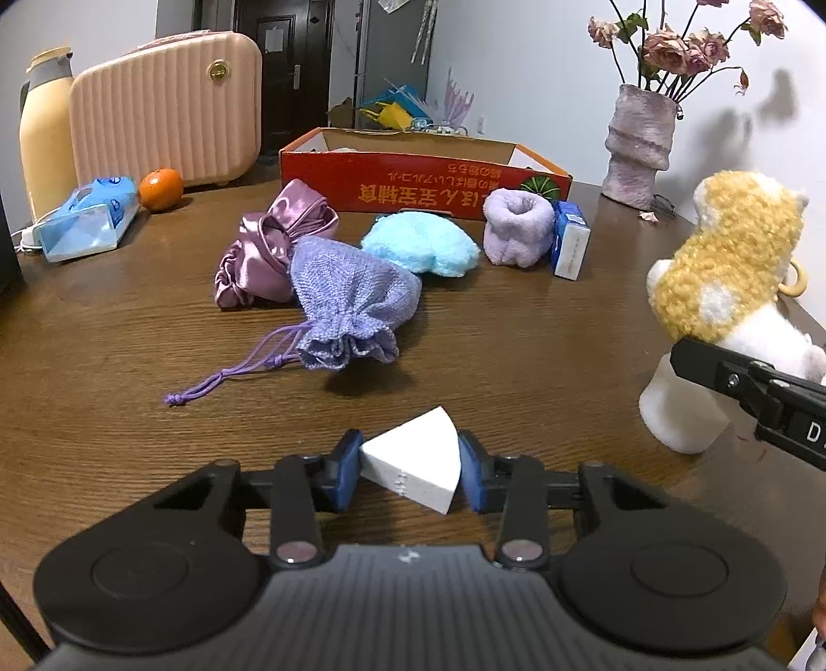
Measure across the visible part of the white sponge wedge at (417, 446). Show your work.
Actual span ≈ 4.0 cm
Endpoints: (397, 494), (435, 407)
Span in the image = sqrt((435 - 397)^2 + (494 - 407)^2) = 95 px
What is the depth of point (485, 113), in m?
1.680
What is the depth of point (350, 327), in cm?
17.3
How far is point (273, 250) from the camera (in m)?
0.225
